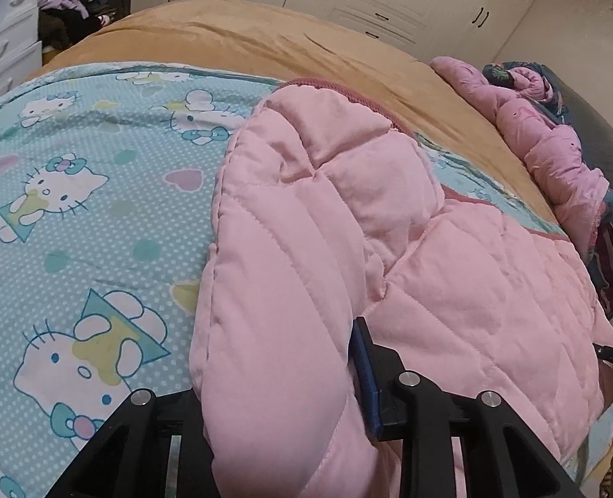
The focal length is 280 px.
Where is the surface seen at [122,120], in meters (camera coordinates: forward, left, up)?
(0.228, 0.201, 0.142)

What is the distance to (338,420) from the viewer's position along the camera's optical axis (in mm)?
70

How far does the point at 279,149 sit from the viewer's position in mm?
129

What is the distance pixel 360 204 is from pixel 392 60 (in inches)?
44.26

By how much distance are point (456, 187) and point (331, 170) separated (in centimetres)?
34.2

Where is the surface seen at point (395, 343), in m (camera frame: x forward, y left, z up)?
(0.112, -0.039, -0.041)

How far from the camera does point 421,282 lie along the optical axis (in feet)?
0.419

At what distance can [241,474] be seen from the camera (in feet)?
0.157

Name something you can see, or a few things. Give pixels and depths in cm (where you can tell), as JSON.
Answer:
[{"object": "pink quilted jacket", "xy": [472, 262], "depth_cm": 13.6}, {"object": "tan blanket", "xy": [315, 51], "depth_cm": 57.3}, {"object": "Hello Kitty sheet", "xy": [68, 226]}]

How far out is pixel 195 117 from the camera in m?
0.268

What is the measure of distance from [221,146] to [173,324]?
183 millimetres

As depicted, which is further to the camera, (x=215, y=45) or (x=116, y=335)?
(x=215, y=45)

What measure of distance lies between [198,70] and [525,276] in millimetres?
463

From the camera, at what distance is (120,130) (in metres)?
0.223

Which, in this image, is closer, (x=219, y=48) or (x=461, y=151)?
(x=219, y=48)

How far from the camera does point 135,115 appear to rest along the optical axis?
238 mm

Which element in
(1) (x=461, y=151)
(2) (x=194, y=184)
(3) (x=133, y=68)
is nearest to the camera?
(2) (x=194, y=184)

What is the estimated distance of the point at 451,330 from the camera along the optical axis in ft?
0.375
